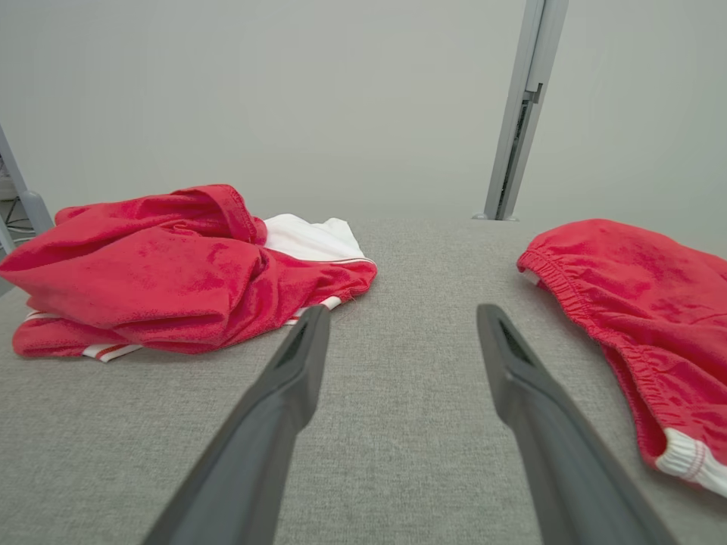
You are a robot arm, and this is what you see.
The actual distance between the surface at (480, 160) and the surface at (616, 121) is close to 27.6 cm.
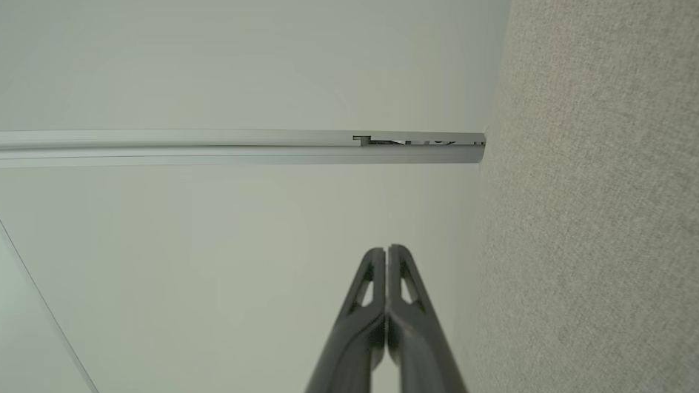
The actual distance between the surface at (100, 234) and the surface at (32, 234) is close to 13.9 cm.
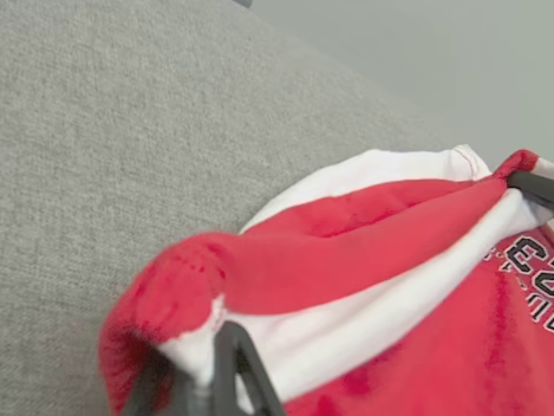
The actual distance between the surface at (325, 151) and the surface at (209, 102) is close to 6.1 cm.
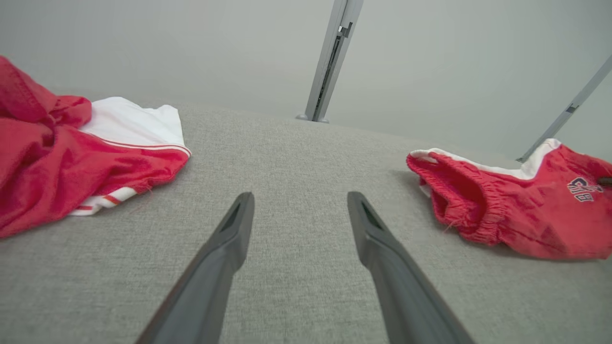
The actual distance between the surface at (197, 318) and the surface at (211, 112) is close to 31.3 cm.
